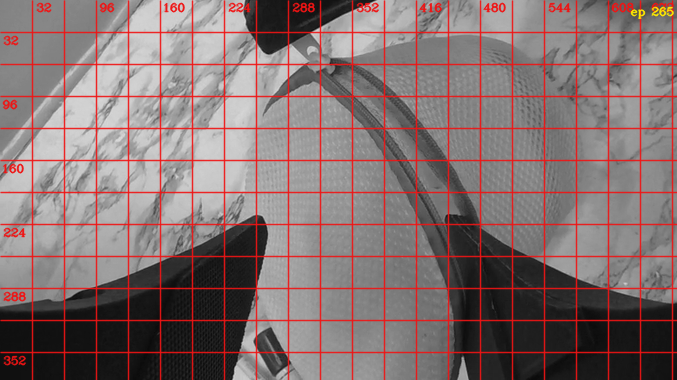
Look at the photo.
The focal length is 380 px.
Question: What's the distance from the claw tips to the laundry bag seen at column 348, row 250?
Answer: 0.5 inches

